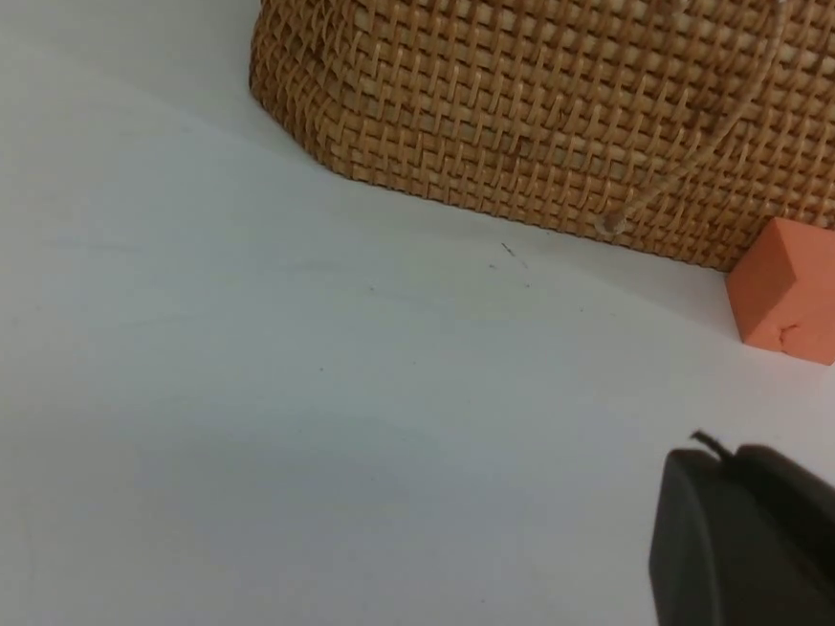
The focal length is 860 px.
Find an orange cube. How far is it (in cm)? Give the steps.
Position in the image: (804, 289)
Edge pixels: (790, 355), (822, 229)
Apparent span = √((822 - 790)² + (355 - 229)²) = 130 px
Real span ≈ 4.7 cm
Distance = focal length · real span / apparent span = 860 · 4.7 / 130 = 31.1 cm
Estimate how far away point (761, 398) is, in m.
0.304
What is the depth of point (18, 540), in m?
0.194
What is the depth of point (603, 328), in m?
0.306
